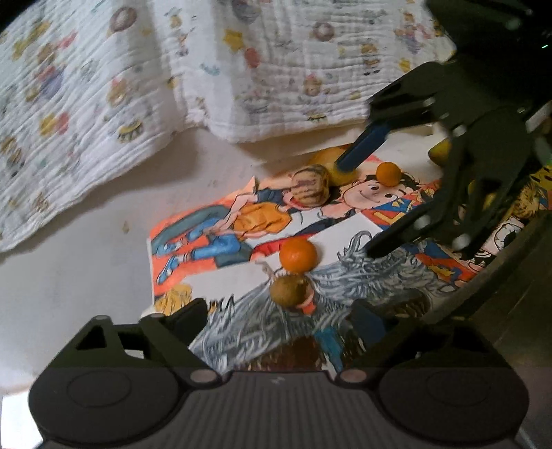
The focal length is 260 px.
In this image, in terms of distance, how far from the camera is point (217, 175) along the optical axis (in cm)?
35.3

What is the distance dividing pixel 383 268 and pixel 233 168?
0.818ft

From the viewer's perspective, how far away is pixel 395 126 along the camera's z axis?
0.170m

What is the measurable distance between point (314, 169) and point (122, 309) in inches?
15.89

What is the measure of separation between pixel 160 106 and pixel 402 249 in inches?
12.16

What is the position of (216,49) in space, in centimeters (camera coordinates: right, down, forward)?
(-6.4, -19.8, 20.8)

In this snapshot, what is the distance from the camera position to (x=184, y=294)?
0.220 meters

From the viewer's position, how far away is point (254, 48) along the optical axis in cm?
23.4

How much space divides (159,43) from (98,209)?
0.241 meters

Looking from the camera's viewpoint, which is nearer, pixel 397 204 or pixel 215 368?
pixel 215 368

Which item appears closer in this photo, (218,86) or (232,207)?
(218,86)

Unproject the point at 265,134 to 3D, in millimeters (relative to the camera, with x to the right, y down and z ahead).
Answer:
(-15, -123, 282)

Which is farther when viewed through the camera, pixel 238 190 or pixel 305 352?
pixel 238 190

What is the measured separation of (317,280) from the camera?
217 mm

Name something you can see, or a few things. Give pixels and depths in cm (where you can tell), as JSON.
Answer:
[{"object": "brown kiwi", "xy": [290, 290], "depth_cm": 19.2}, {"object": "yellow fruit", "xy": [327, 162], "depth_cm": 32.4}, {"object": "cartoon mat", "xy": [213, 238], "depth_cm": 29.4}, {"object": "small orange", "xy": [298, 255], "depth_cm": 22.1}, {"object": "striped brown fruit", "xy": [308, 187], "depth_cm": 29.1}, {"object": "metal tray", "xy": [517, 269]}]

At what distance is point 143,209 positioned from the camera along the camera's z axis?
0.332 meters

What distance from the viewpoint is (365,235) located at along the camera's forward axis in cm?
25.0

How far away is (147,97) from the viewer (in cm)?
23.5
